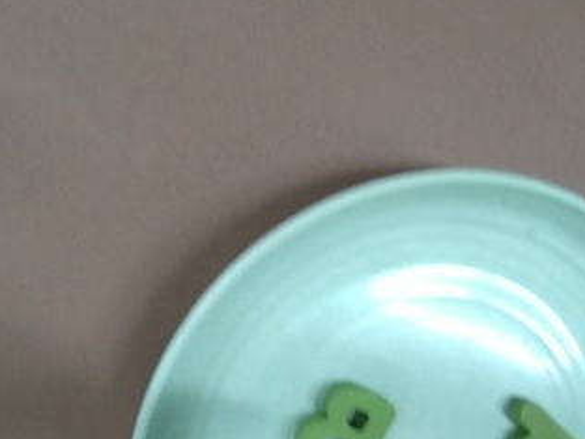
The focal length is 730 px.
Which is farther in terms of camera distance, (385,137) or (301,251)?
(385,137)

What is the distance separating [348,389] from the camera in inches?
8.76

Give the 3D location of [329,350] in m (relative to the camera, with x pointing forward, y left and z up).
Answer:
(0.226, -0.012, -0.041)

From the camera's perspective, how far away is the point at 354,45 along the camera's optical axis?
23.3cm

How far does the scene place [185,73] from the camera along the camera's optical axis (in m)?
0.23

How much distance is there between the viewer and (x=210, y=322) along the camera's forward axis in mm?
203

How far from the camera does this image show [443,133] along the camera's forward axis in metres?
0.24

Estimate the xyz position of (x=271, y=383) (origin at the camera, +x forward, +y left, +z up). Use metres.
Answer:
(0.223, 0.006, -0.051)

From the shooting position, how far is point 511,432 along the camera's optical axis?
23.6 cm

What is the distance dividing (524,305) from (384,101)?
81mm

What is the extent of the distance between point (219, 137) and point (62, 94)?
0.04 metres

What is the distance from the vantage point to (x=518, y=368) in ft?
0.78

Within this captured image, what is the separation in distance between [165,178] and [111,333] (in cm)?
5.0

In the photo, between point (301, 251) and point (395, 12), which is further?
point (395, 12)

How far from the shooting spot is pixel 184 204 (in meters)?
0.23

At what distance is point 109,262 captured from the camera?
0.22m

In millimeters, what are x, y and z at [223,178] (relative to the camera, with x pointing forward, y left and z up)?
(228, 21, 12)

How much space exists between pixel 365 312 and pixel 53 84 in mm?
113

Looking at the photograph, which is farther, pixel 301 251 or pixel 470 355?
pixel 470 355

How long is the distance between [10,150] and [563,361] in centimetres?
18.6

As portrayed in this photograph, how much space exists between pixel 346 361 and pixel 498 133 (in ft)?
0.30
